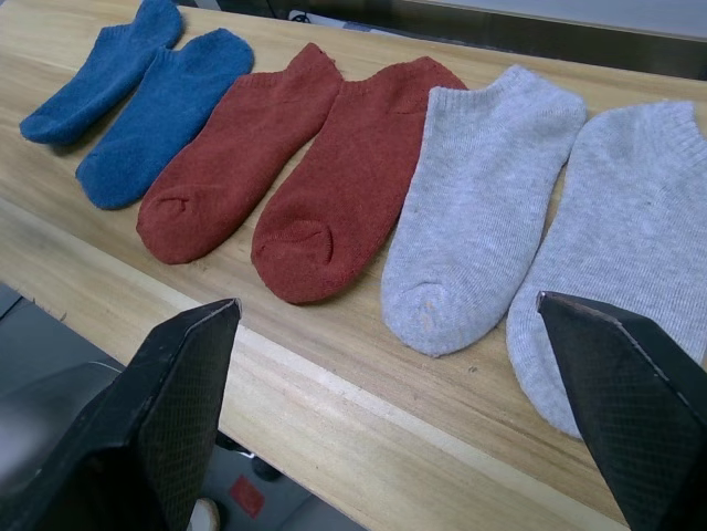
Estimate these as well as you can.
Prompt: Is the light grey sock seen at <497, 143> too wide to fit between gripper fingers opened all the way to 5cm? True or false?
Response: true

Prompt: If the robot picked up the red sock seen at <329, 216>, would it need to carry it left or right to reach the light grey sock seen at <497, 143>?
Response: right

